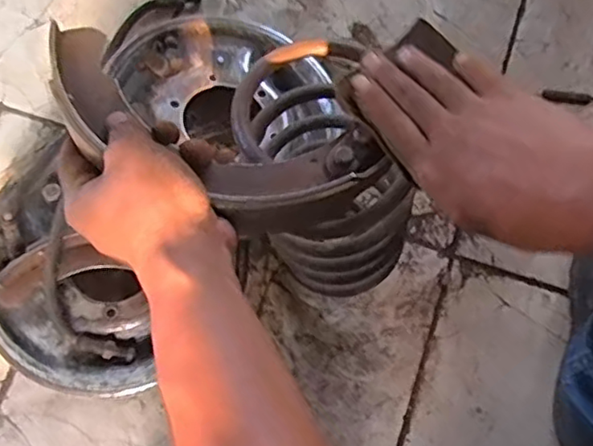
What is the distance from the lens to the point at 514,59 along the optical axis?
77.0cm

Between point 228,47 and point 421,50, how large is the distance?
0.37m

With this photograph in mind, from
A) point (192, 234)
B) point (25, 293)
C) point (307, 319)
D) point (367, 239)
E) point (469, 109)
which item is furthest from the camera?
point (307, 319)

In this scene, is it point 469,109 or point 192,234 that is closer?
point 192,234

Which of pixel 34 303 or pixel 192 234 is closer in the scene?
pixel 192 234

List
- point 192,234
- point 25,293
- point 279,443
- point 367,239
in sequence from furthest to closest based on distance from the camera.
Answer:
point 25,293
point 367,239
point 192,234
point 279,443

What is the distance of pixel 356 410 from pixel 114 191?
421 millimetres

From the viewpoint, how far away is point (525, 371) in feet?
2.17

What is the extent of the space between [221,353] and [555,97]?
61.3 centimetres

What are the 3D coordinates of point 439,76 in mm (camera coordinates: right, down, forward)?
(87, -89, 384)

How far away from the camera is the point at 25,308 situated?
2.038ft

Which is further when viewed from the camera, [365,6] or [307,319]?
[365,6]

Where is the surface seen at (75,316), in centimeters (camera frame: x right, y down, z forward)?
(-22.2, 9.4, 63.5)

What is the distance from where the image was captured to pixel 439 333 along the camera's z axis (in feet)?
2.21

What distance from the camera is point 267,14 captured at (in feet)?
2.56

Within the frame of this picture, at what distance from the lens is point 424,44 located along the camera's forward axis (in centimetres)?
40.4

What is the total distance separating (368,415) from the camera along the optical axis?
0.65 metres

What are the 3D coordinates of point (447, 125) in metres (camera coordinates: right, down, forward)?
(0.085, -0.055, 0.357)

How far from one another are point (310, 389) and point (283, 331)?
6.6 centimetres

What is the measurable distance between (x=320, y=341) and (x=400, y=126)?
1.162 ft

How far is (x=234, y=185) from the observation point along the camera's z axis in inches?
14.74

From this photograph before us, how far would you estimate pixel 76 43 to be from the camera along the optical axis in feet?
1.30

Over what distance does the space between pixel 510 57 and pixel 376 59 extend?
1.443 ft
